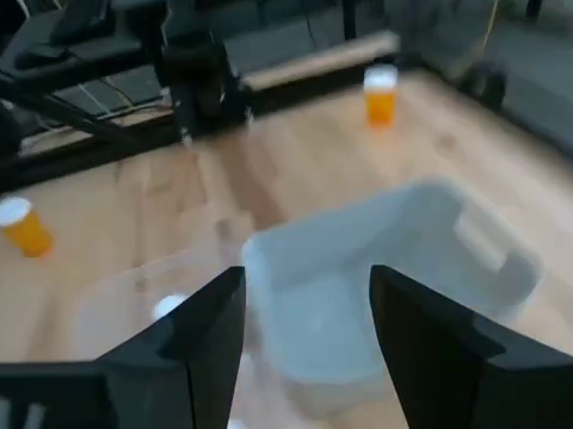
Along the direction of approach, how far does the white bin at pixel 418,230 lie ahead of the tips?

25.3 centimeters

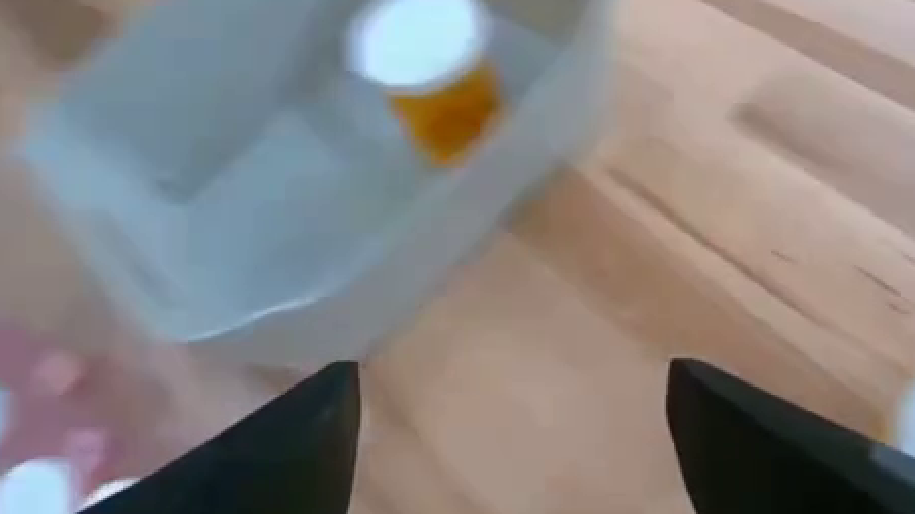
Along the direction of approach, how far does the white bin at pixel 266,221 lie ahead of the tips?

18.8 centimeters

